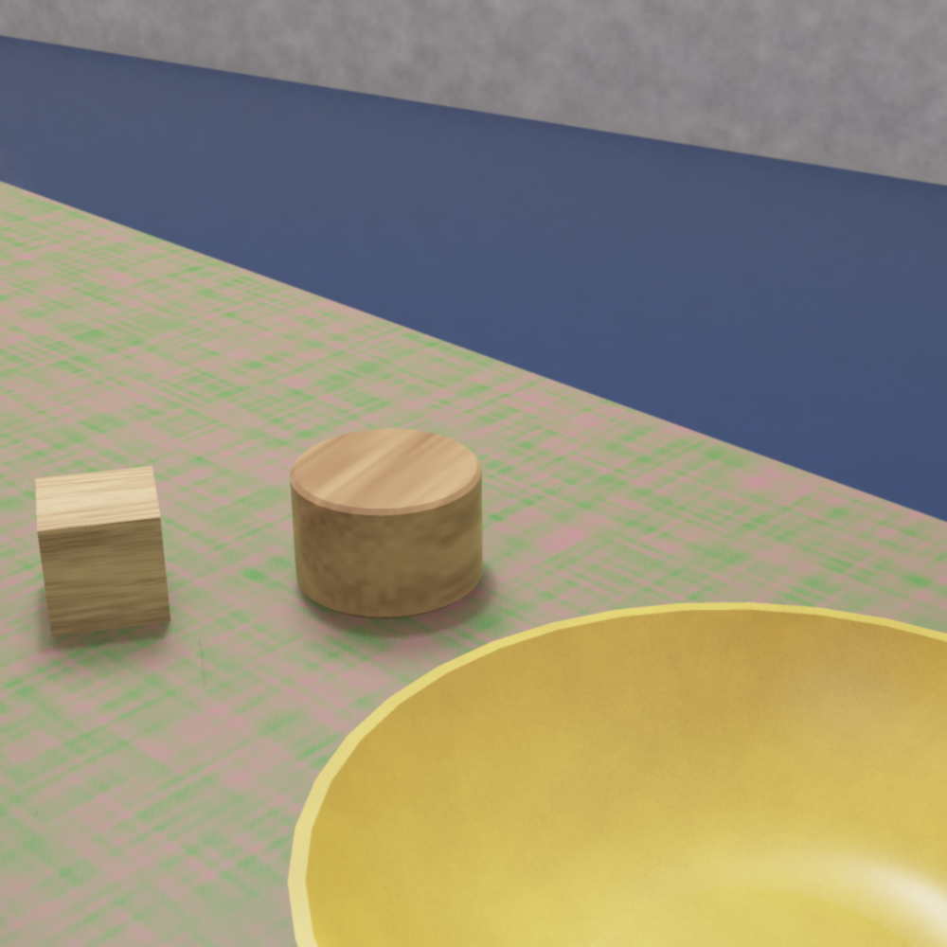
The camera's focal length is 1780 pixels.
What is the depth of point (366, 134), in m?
4.07
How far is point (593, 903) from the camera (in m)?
0.36
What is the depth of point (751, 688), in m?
0.39
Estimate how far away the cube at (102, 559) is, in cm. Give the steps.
Real span ~ 4.3 cm
Edge pixels: (92, 472), (111, 628)
Apparent span = sqrt((111 - 92)**2 + (628 - 472)**2) = 157 px
Depth = focal length * real span / apparent span = 1780 * 4.3 / 157 = 48.8 cm
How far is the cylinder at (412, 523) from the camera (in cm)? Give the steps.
Real span ~ 5.0 cm
Edge pixels: (292, 525), (481, 522)
Apparent span = sqrt((481 - 292)**2 + (525 - 522)**2) = 189 px
Depth = focal length * real span / apparent span = 1780 * 5.0 / 189 = 47.1 cm
